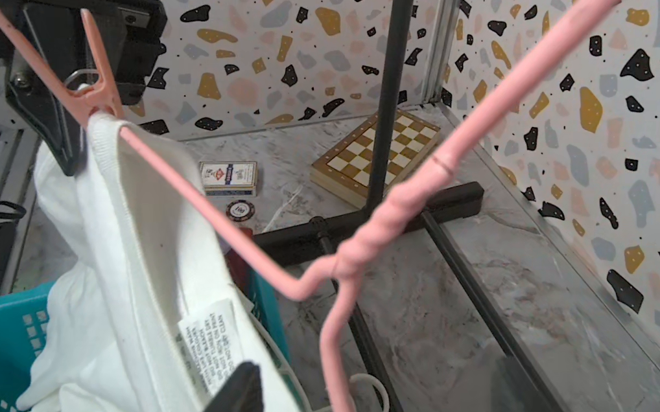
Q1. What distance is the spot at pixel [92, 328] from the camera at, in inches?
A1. About 14.4 inches.

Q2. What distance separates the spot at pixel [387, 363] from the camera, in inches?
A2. About 20.6 inches.

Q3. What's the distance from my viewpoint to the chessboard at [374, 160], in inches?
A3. About 22.0 inches.

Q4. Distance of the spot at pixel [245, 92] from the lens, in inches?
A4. About 33.0 inches.

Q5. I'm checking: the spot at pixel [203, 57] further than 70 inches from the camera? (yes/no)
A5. No.

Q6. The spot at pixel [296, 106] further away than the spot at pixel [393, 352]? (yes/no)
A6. Yes.

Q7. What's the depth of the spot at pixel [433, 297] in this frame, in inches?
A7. About 22.9 inches.

